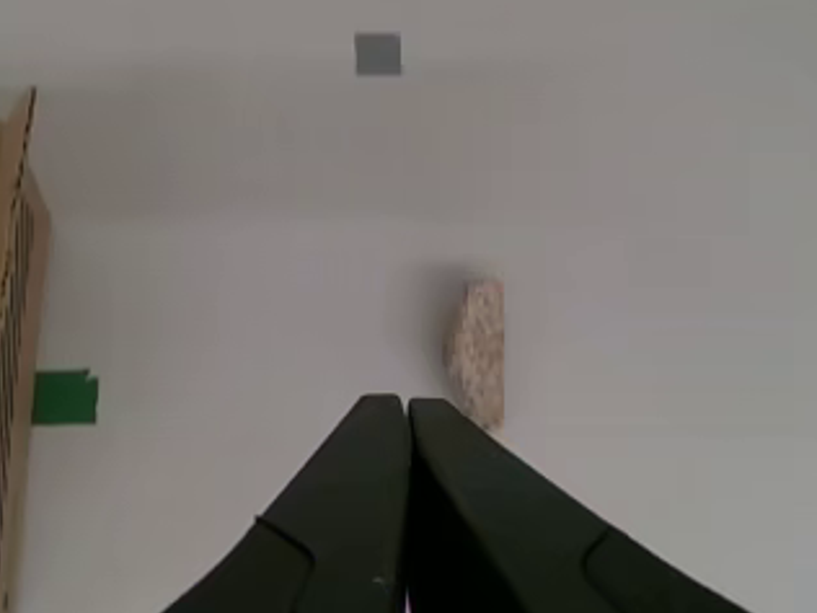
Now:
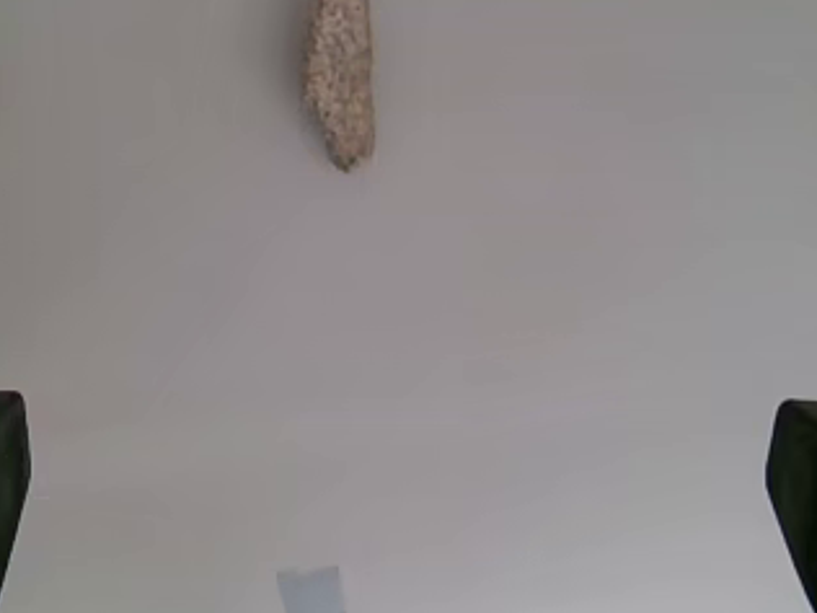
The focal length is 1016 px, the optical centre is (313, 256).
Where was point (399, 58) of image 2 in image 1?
[522, 341]
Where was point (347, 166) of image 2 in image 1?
[479, 427]
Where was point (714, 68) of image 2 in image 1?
[795, 366]
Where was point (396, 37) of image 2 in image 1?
[520, 324]
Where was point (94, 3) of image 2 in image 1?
[273, 283]
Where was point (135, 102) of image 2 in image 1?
[300, 363]
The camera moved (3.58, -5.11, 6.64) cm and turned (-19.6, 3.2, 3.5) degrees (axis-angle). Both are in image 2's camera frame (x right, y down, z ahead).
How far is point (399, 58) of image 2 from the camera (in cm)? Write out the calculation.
In image 1: (522, 341)
Lens distortion: small
Corrected for the turn = (522, 341) rotated by (19.6, -3.2, -3.5) degrees = (463, -23)
Disparity in y = -23 − 58 = -81 px
Pixels from centre = -23 − 256 = -279 px
Depth = (focal length × move down − pixels from centre × move ahead) ÷ disparity = (1016 × (-5.11) − (-279) × 6.64) ÷ (-81) = (-5191.76 − (-1852.56)) ÷ (-81) = -3339.2 ÷ (-81) = 41.2 cm
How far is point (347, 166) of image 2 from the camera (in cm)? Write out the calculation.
In image 1: (479, 427)
Lens distortion: small
Corrected for the turn = (479, 427) rotated by (19.6, -3.2, -3.5) degrees = (420, 67)
Disparity in y = 67 − 166 = -99 px
Pixels from centre = 67 − 256 = -189 px
Depth = (focal length × move down − pixels from centre × move ahead) ÷ disparity = (1016 × (-5.11) − (-189) × 6.64) ÷ (-99) = (-5191.76 − (-1254.96)) ÷ (-99) = -3936.8 ÷ (-99) = 39.8 cm
